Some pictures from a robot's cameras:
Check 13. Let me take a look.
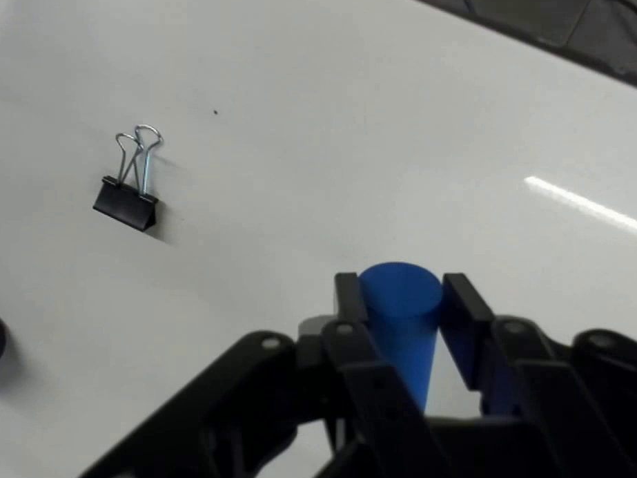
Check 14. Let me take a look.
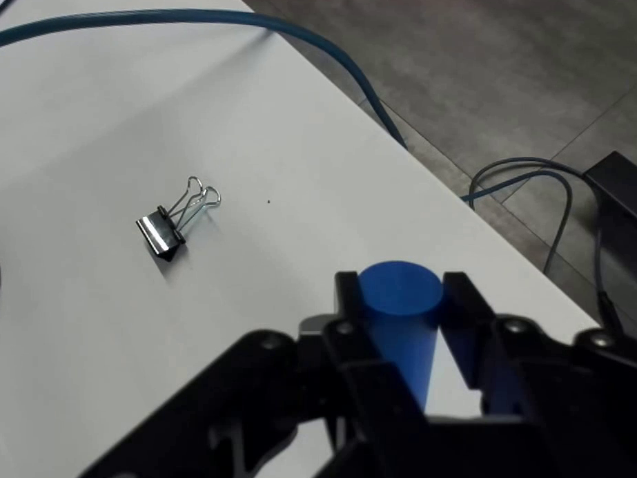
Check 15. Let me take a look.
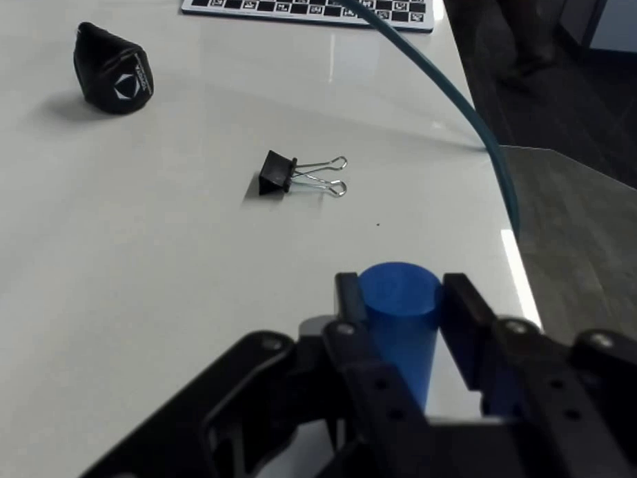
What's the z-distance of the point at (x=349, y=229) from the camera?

About 30.6 cm

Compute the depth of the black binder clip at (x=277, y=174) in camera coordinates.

About 32.9 cm

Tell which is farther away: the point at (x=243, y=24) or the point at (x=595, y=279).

The point at (x=595, y=279)

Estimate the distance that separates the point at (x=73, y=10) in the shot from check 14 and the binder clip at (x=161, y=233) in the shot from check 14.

About 27.8 cm

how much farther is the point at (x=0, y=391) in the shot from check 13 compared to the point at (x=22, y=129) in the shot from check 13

About 8.6 cm

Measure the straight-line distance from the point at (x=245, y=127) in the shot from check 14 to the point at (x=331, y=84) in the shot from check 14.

About 6.6 cm

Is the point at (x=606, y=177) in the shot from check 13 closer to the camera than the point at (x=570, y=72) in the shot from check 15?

Yes

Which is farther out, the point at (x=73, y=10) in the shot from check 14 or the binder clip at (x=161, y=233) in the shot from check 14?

The point at (x=73, y=10) in the shot from check 14

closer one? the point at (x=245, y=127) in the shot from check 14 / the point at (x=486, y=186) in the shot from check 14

The point at (x=245, y=127) in the shot from check 14

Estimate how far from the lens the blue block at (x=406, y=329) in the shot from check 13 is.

About 16.5 cm

